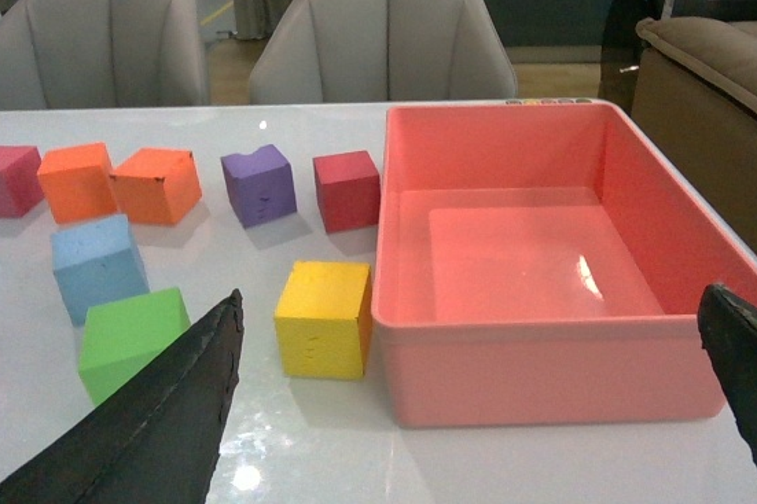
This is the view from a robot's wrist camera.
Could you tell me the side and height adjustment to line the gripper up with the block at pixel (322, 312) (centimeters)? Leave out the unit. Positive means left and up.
(6.5, -20.1)
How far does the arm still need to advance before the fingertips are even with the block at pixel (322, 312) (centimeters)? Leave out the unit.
20.8
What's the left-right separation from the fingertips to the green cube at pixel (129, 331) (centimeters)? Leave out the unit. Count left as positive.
19.3
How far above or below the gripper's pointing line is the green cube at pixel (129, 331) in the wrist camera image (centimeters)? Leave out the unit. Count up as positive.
-20.1
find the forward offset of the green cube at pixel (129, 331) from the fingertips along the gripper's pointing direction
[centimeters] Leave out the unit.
18.9
